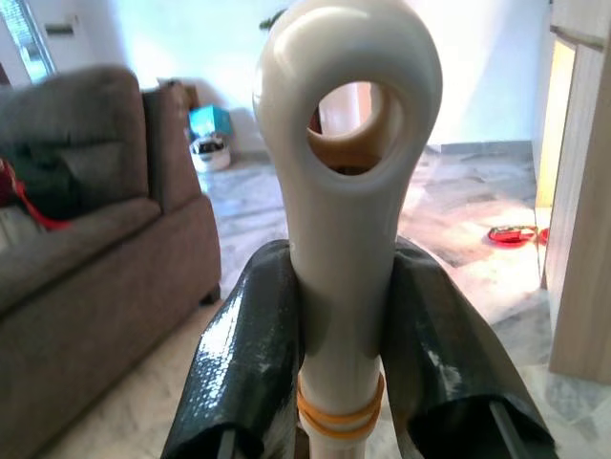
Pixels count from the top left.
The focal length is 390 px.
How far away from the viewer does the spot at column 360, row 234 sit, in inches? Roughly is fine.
~3 inches
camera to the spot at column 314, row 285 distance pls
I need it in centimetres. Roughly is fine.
~7 centimetres
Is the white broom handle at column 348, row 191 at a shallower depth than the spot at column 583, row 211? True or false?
True
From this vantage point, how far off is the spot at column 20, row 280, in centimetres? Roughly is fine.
~83 centimetres
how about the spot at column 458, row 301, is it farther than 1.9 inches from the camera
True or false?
True
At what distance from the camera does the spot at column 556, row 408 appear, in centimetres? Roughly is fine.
~91 centimetres
